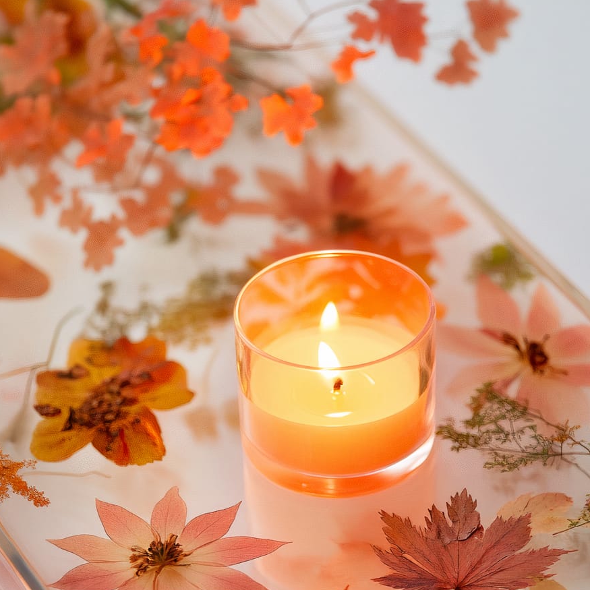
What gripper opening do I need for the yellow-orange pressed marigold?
I'd say 0.048 m.
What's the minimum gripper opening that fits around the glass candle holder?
0.064 m or so.
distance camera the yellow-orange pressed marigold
0.525 m, roughly.
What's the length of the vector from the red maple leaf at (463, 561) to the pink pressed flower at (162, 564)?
approx 0.093 m
